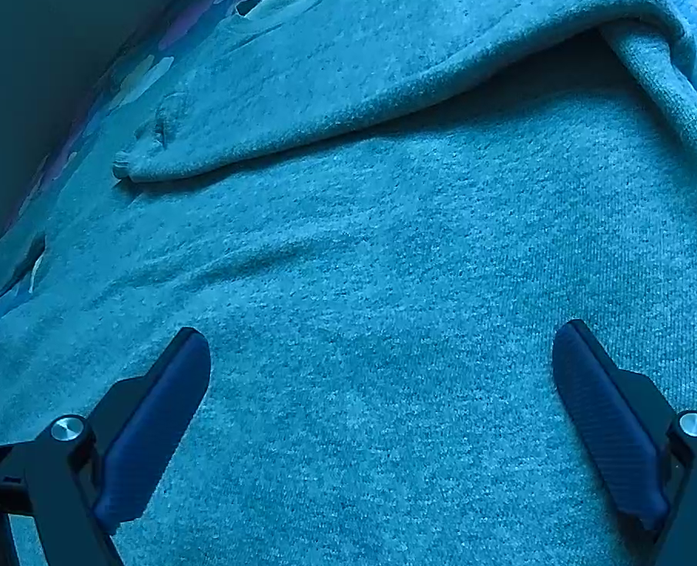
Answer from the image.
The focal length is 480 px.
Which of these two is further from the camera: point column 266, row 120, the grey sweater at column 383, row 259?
Point column 266, row 120.
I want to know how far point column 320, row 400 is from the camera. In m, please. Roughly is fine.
The depth is 0.14 m.
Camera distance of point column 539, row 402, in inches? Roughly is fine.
About 4 in from the camera.
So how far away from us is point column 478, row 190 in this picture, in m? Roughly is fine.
Looks like 0.15 m.
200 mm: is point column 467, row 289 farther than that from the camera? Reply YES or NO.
NO.
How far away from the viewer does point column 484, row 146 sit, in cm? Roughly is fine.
That's 15 cm.
